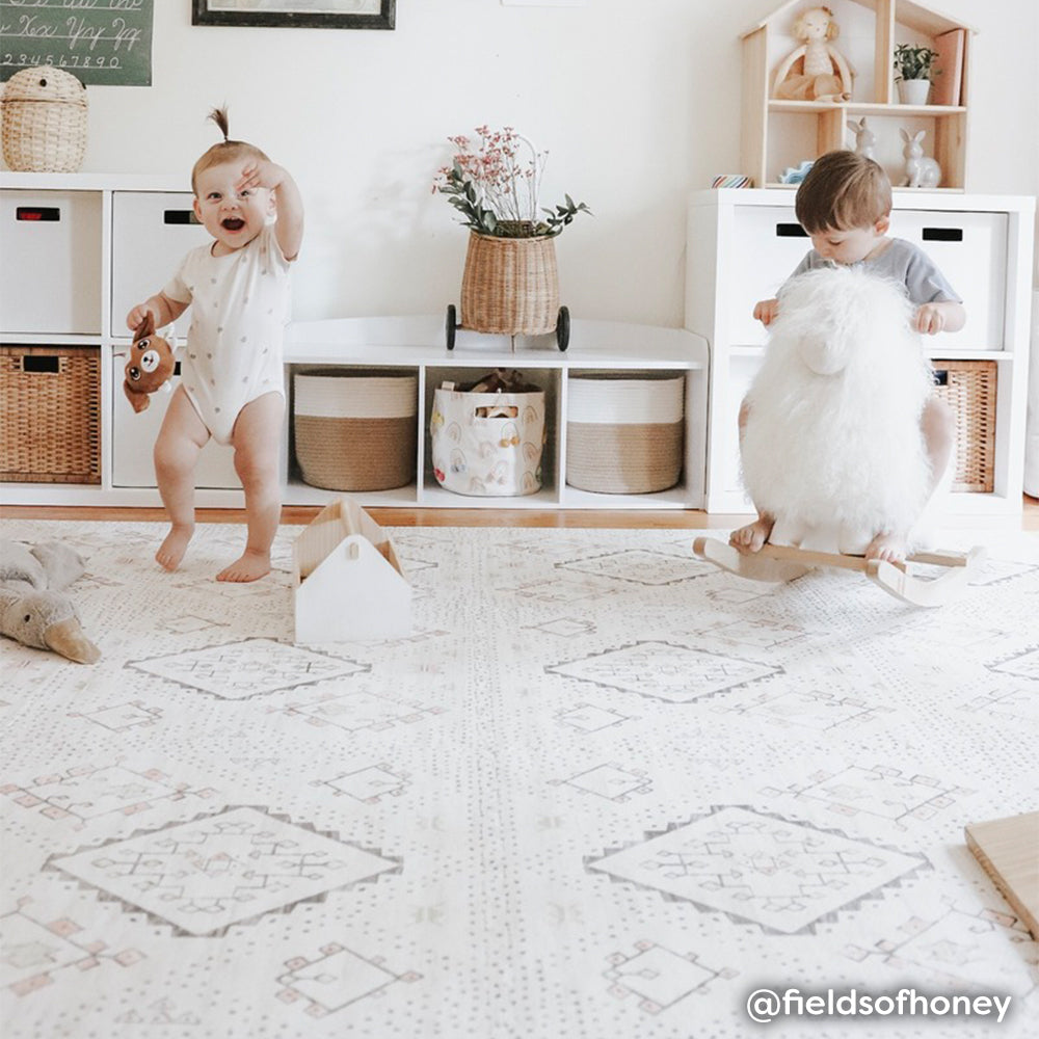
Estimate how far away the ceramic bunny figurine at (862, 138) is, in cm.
313.9
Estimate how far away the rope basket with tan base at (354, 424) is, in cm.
304.1
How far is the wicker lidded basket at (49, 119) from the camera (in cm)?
296.3
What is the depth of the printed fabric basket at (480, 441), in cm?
301.8
